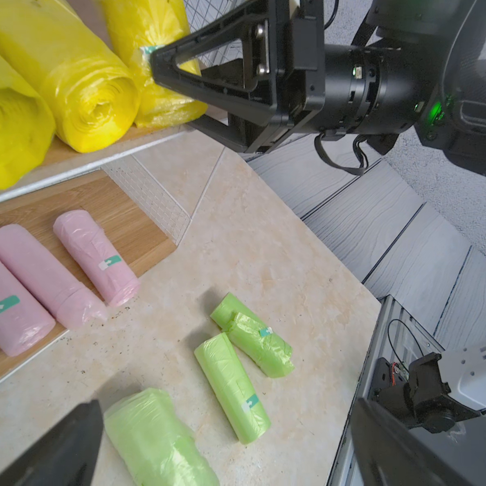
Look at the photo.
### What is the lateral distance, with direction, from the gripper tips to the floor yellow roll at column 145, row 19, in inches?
Left 1.7 inches

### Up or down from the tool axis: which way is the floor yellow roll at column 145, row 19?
Up

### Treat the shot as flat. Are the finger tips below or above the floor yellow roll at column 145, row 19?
Below

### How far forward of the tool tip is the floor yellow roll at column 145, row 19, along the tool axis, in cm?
~13.8 centimetres

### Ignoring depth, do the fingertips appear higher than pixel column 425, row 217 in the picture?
No

